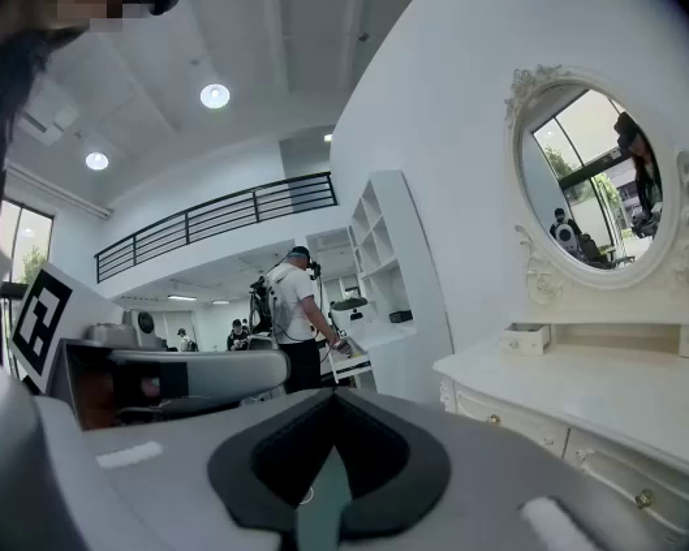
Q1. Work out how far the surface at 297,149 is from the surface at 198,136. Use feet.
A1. 7.0 feet.

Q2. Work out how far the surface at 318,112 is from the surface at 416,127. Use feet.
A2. 11.5 feet.

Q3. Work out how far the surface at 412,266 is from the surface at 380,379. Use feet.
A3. 2.5 feet.

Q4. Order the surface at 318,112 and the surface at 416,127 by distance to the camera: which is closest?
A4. The surface at 416,127.

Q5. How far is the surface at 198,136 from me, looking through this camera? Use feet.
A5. 9.7 feet.

